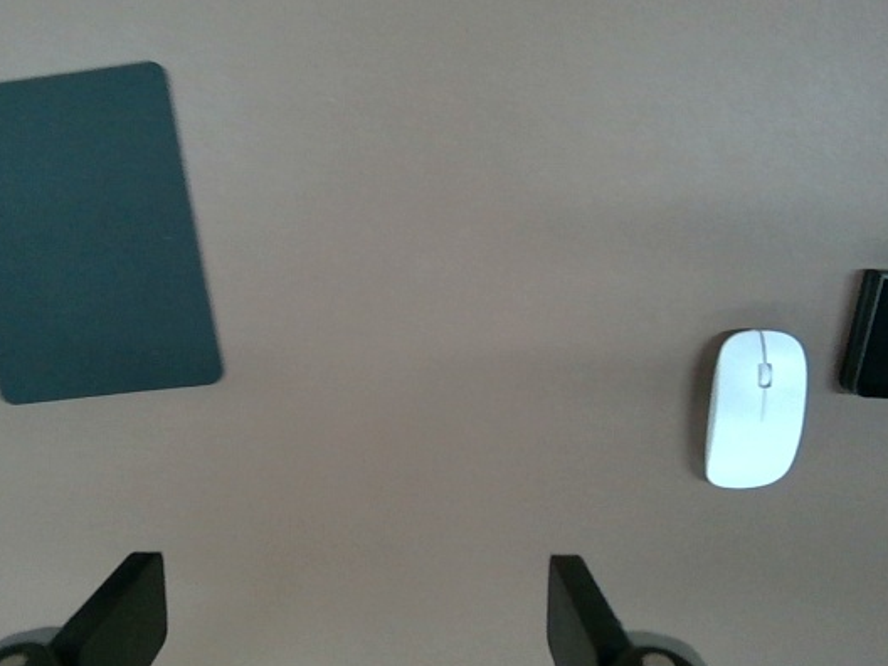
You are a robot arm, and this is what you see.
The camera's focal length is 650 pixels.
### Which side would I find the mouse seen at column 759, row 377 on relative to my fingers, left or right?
The answer is right.

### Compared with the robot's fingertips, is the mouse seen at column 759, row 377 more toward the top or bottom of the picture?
The mouse seen at column 759, row 377 is nearer the top of the picture than the robot's fingertips.

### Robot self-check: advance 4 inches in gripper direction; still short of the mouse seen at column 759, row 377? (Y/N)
Y

